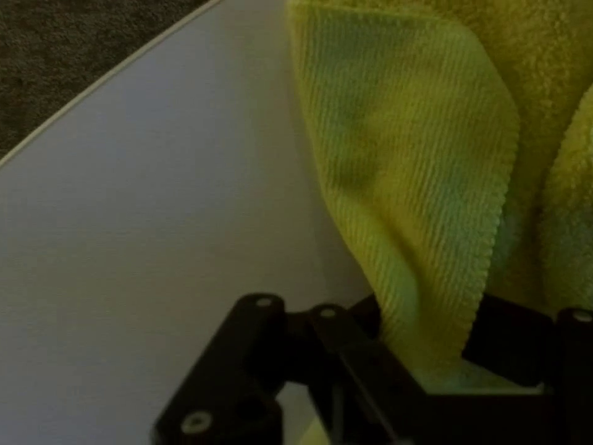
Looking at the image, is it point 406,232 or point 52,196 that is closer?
point 406,232

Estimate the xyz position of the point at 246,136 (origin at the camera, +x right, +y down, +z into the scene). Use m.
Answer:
(-0.017, -0.030, 0.159)

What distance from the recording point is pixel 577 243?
13.1cm

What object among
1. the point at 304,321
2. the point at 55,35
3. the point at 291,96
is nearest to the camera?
the point at 304,321

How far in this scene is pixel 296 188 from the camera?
160 millimetres

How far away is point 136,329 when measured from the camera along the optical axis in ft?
0.575

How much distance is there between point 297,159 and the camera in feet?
0.521

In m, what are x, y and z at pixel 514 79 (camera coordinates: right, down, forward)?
(0.067, -0.044, 0.135)

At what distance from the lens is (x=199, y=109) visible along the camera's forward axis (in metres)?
0.160

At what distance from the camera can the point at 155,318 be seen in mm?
174

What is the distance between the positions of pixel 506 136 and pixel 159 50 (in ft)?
0.383

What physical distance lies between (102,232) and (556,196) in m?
0.154

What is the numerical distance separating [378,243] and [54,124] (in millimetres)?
120

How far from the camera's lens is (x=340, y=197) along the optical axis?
14.5cm

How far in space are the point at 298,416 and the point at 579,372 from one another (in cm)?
11.1

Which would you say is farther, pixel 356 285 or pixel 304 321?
pixel 356 285

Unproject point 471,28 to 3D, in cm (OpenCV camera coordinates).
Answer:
(5.4, -6.0, 13.7)

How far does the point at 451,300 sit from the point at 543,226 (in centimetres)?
3.9

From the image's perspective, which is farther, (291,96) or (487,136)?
(291,96)

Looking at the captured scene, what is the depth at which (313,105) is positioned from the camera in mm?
145

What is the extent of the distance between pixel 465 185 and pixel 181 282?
0.346 ft

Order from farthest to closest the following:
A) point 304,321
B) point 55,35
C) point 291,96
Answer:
point 55,35, point 291,96, point 304,321

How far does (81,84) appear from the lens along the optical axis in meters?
0.899
